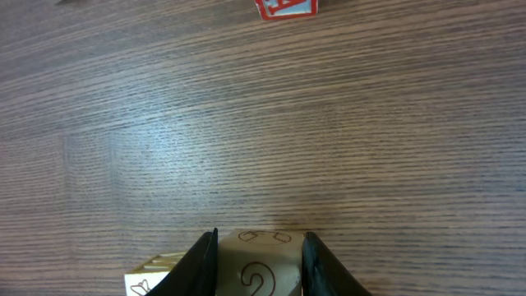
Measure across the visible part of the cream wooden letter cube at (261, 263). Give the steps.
Actual size ≈ 2.6 cm
Edges: (218, 263), (301, 263)
Size in pixels = 301 - 218 = 83 px
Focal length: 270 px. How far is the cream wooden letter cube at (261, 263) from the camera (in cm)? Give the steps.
Distance from the camera = focal length * actual size / size in pixels = 270 * 2.6 / 83 = 8.5 cm
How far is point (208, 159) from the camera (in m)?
0.15
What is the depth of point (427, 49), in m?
0.13
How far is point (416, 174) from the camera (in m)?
0.13
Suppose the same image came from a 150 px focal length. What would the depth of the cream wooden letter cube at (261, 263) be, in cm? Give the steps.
Distance from the camera = focal length * actual size / size in pixels = 150 * 2.6 / 83 = 4.7 cm
